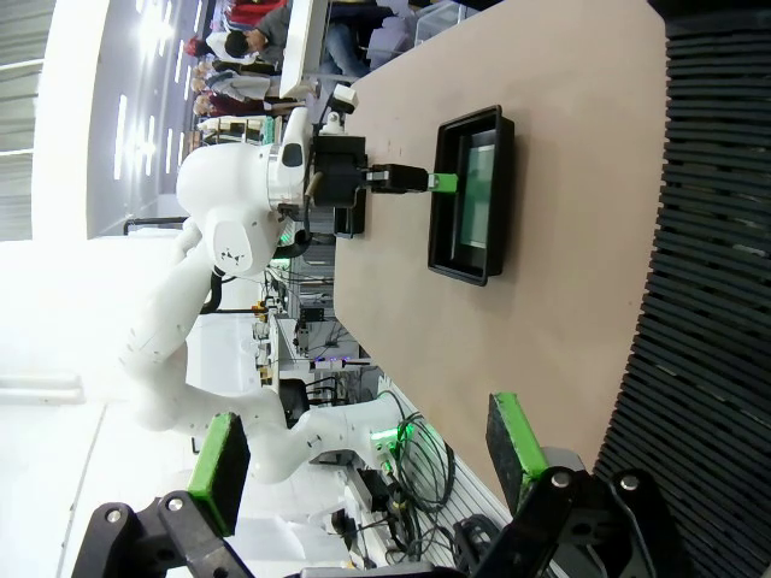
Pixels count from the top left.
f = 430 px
(1) What is the longest dimension of the tray? A rough figure will do. Reply in plain English.
Solution: It comes to about 8 in.
(2) Please report the distance between the lens and the tray. A rough figure will do. Reply in plain English.
Solution: The camera is 22 in from the tray.
